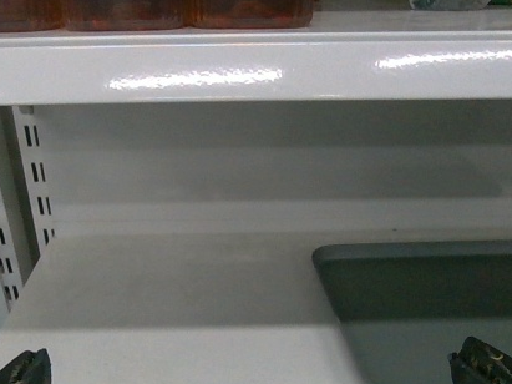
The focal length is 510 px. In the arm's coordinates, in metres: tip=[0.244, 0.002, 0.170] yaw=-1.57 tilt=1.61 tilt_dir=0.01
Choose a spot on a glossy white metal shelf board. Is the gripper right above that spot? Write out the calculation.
Glossy white metal shelf board: at (363, 51)
Spot straight below the gripper: below the picture
Offset right in the picture: about 0.064 m
Offset up in the picture: about 0.165 m
Picture right, in the arm's axes = (cos(yaw), sin(yaw)) = (cos(-1.57), sin(-1.57)) = (0.001, -1.000)
Picture up, in the arm's axes = (-sin(yaw), cos(yaw)) = (1.000, 0.001)
Move = offset right * picture right + offset up * picture up = 0.064 * (0.001, -1.000) + 0.165 * (1.000, 0.001) = (0.165, -0.064) m
Goal = tip + move = (0.244, 0.002) + (0.165, -0.064) = (0.409, -0.062) m
Length of the move = sqrt(0.165^2 + (-0.064)^2) = 0.177 m
Lined up (within 0.02 m)? 0.177 >= 0.02, so no
